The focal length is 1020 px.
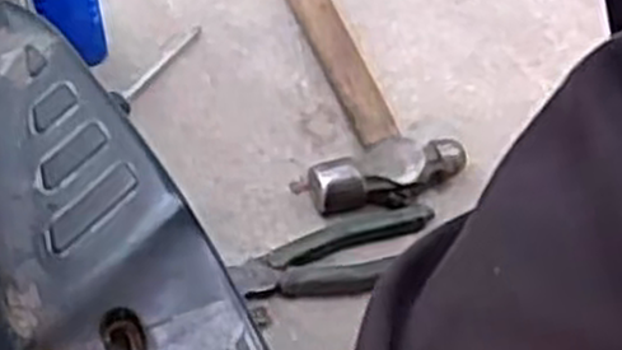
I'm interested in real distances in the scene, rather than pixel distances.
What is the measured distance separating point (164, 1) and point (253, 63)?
0.098 metres

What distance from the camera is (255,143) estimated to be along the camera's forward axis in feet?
2.494

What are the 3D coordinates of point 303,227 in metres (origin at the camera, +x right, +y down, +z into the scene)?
(-0.006, 0.037, 0.729)

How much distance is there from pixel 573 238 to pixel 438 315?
0.118 feet

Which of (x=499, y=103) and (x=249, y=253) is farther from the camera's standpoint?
(x=499, y=103)

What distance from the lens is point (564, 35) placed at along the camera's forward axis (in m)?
0.838

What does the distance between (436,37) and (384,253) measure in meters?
0.204

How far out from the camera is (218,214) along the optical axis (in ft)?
2.396

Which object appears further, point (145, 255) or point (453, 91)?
point (453, 91)

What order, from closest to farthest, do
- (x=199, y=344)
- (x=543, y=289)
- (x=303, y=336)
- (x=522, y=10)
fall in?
1. (x=543, y=289)
2. (x=199, y=344)
3. (x=303, y=336)
4. (x=522, y=10)

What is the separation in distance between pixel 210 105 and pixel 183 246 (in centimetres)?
43.7

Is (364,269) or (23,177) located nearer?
(23,177)

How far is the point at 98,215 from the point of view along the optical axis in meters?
0.342

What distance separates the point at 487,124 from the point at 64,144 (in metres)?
0.474

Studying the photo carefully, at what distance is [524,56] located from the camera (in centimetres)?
82.1

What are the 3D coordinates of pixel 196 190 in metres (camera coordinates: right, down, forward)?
(-0.082, 0.011, 0.733)

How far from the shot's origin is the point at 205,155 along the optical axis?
749 millimetres

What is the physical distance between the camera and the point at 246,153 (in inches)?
29.71

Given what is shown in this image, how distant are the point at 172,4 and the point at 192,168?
0.538 feet

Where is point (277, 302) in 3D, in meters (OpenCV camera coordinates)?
(-0.022, 0.085, 0.686)

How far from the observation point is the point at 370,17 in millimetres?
835

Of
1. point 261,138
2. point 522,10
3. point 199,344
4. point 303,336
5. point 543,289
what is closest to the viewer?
point 543,289

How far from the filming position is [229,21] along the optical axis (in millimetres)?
823
